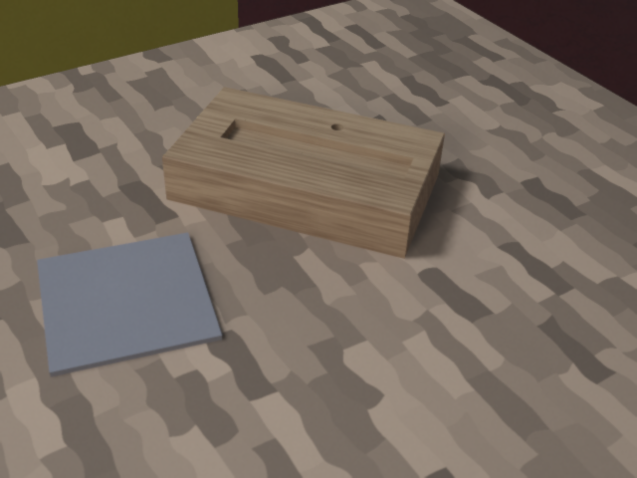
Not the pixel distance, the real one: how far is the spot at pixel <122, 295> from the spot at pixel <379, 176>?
Approximately 13.1 cm
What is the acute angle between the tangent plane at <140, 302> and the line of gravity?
Approximately 90 degrees
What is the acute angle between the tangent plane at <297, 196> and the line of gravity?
Approximately 0 degrees
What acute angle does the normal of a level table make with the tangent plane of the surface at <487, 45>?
Approximately 90 degrees
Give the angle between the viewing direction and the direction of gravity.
Approximately 50 degrees
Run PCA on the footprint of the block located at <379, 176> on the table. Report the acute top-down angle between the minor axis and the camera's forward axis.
Approximately 19 degrees
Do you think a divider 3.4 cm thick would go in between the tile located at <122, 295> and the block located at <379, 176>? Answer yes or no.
No
